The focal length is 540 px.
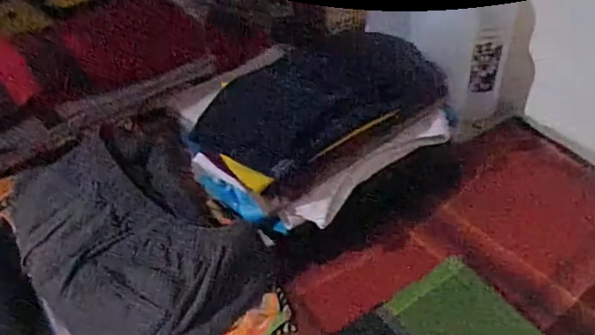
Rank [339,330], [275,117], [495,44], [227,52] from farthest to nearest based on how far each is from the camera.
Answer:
1. [227,52]
2. [495,44]
3. [275,117]
4. [339,330]

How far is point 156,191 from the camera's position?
65.6 cm

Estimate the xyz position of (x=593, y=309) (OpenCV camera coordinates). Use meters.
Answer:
(0.304, 0.145, 0.550)

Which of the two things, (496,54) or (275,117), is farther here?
(496,54)

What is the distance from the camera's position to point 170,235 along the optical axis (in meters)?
0.595

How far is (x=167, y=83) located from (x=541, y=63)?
55.7 cm

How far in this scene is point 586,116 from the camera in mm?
783

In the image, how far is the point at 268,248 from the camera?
0.583 meters

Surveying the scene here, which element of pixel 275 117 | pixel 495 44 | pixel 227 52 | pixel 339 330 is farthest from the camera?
pixel 227 52

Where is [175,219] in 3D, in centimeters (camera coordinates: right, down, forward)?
(-13.9, 6.0, 61.2)

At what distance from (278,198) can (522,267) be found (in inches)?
11.33

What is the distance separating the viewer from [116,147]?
0.716 meters

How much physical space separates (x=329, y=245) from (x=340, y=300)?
0.234ft

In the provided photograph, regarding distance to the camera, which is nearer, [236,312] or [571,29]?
[236,312]

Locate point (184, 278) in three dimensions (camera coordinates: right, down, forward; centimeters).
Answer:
(-11.6, 11.4, 55.1)

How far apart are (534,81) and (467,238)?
0.293 m

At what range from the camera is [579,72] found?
30.06 inches

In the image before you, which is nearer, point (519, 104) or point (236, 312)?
point (236, 312)

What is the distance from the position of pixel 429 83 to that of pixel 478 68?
0.155 m

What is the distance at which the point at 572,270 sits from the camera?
58.9 centimetres

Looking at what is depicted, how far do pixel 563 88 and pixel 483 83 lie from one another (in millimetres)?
124

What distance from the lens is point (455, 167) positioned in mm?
700

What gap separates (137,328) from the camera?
52.4 centimetres
